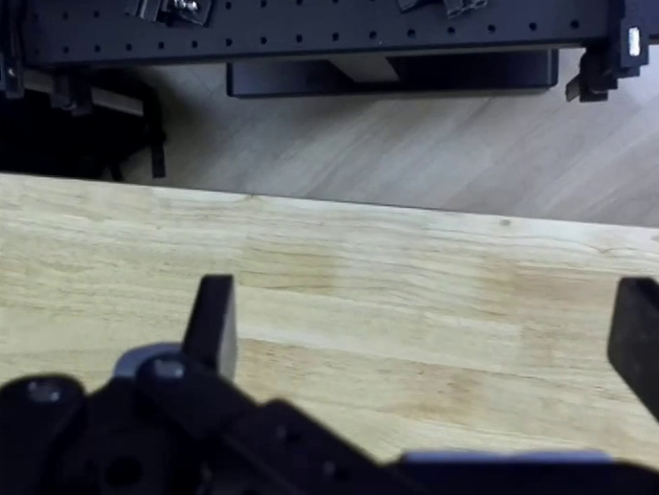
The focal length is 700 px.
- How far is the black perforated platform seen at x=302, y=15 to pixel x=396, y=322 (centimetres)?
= 28.1
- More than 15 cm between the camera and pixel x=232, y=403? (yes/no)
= No.
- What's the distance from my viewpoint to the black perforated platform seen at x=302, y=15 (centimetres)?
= 56.6
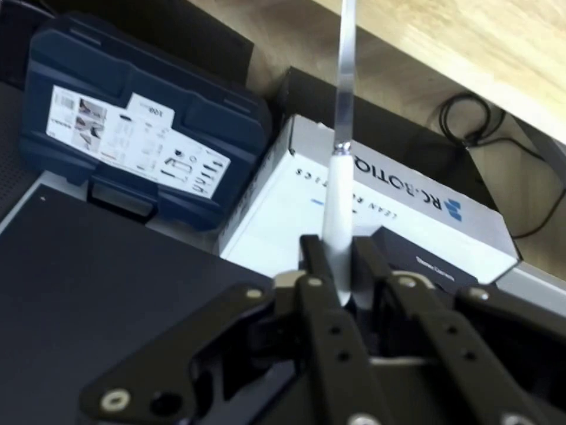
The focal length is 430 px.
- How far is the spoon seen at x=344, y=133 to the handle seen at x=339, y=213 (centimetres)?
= 2.9
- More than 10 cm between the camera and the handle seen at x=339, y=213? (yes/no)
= Yes.
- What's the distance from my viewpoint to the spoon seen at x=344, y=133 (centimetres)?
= 16.0
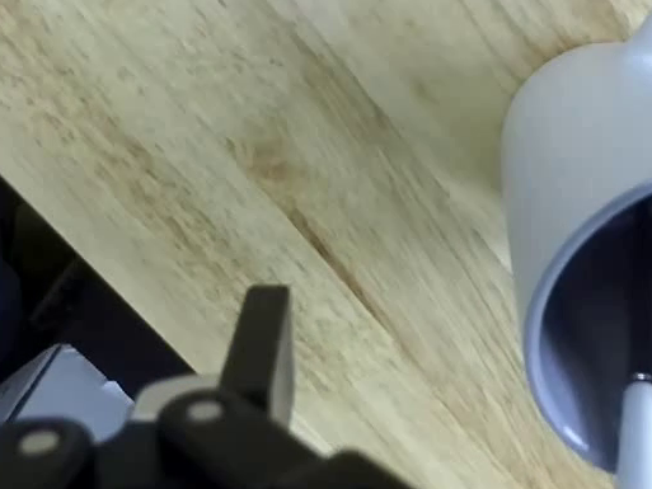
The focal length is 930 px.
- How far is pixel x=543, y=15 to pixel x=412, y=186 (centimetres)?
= 7.3
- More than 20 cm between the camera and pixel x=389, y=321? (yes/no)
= Yes.
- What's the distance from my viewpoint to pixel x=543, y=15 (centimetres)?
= 29.5
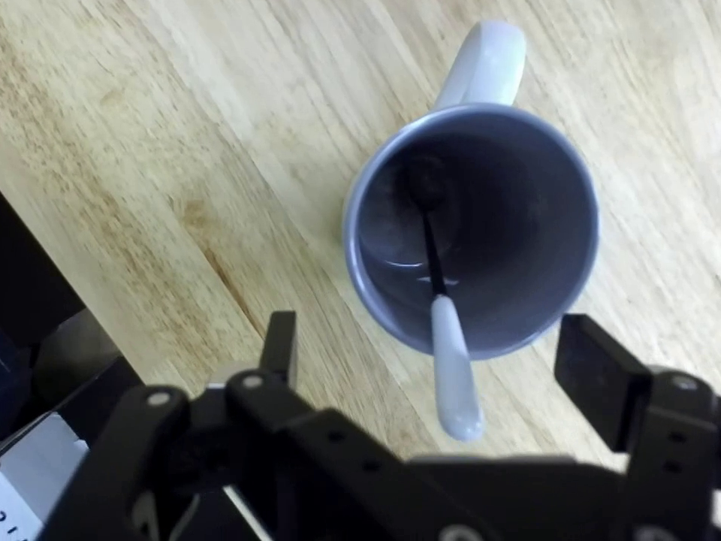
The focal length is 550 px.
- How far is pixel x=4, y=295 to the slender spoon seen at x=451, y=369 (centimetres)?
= 71.9
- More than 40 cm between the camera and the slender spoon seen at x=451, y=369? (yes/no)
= No.
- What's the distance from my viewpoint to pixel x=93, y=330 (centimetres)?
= 97.2
